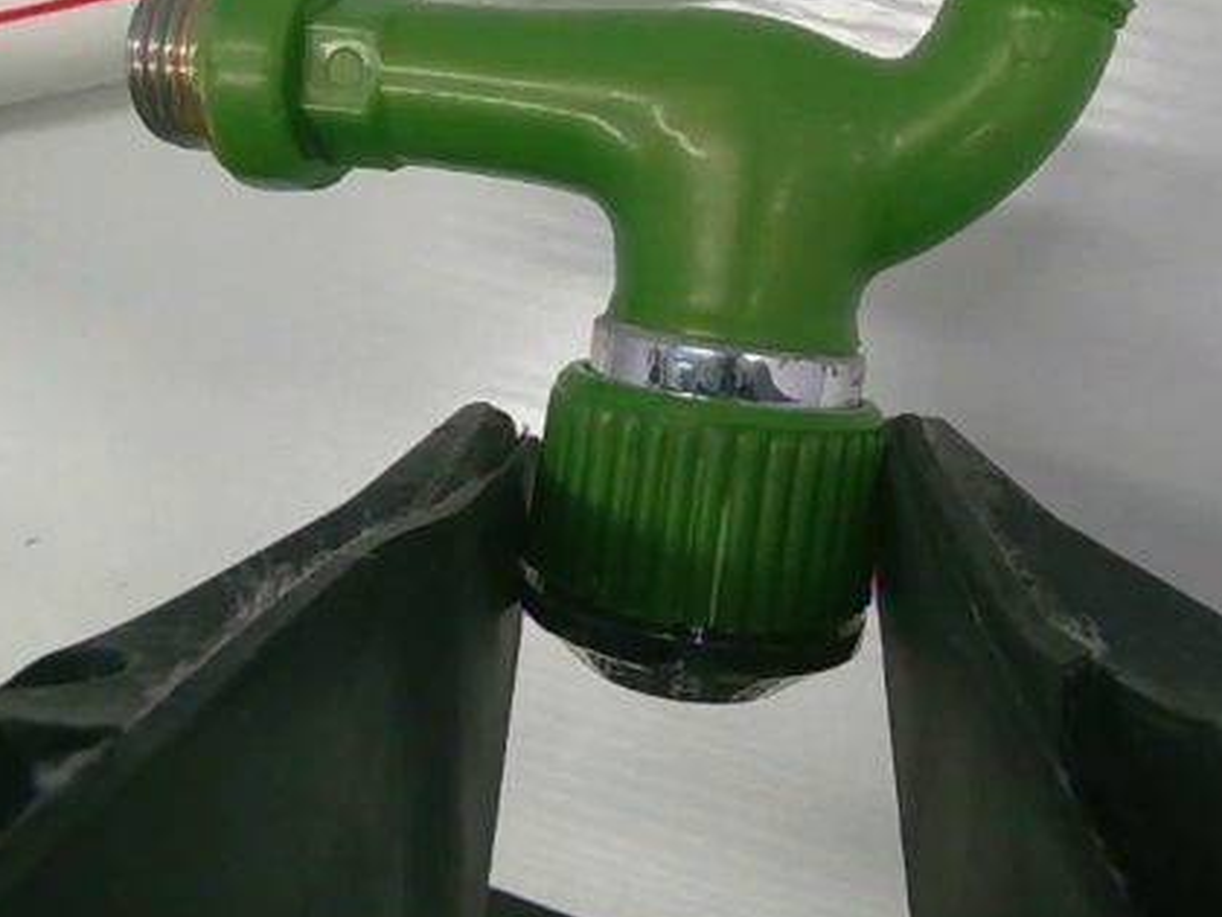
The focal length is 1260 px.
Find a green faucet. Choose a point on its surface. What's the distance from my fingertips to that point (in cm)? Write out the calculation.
Where the fingertips would meet: pixel (702, 439), depth ≈ 14.9 cm
Green faucet: pixel (781, 158), depth ≈ 12.7 cm
Forward = object depth - fingertip depth = 12.7 - 14.9 = -2.2 cm
Right of the fingertips ≈ 0.8 cm
Down from the fingertips ≈ -3.1 cm
Distance = √(forward² + right² + down²) = √((-2.2)² + 0.8² + (-3.1)²) = 3.9 cm
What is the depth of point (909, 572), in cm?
11.9
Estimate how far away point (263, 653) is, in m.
0.074
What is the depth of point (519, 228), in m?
0.237
